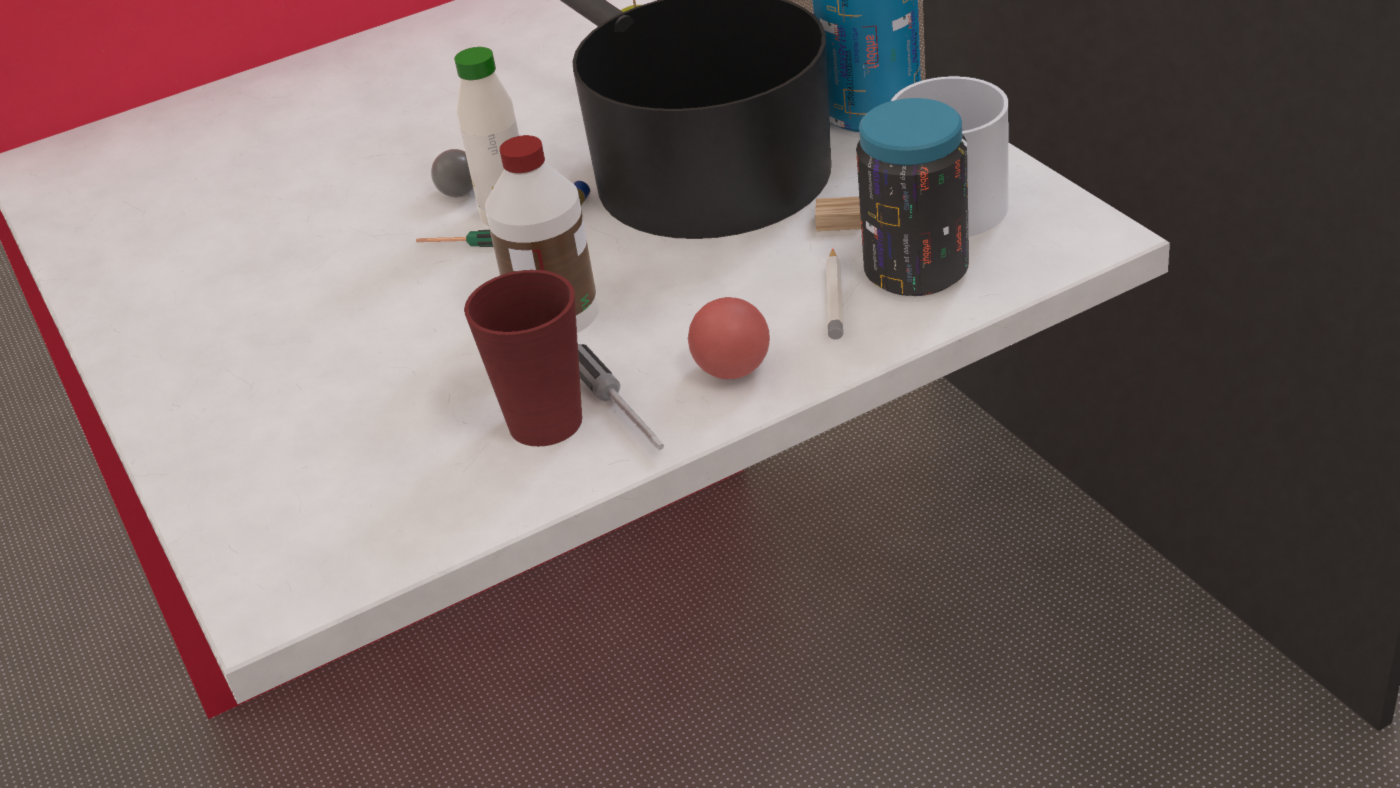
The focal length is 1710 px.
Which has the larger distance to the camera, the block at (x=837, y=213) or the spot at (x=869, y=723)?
The spot at (x=869, y=723).
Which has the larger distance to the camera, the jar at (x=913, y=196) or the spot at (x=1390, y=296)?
The spot at (x=1390, y=296).
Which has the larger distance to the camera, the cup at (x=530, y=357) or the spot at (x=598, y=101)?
The spot at (x=598, y=101).
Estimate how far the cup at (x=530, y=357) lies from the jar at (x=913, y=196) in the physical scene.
29.3cm.
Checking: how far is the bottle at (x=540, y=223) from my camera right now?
118.8cm.
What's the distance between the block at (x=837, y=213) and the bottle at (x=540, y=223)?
25.1cm.
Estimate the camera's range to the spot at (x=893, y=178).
117.6cm.
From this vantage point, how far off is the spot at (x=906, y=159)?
116.8cm.
